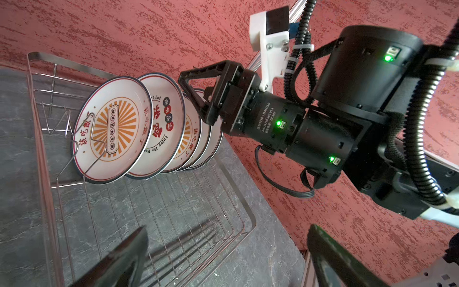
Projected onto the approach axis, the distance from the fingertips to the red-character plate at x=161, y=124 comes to 238 millimeters.
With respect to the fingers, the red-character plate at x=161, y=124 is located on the left.
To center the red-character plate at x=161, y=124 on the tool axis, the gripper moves 126 millimeters left and 25 millimeters down.
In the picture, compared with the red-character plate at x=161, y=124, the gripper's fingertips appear lower.
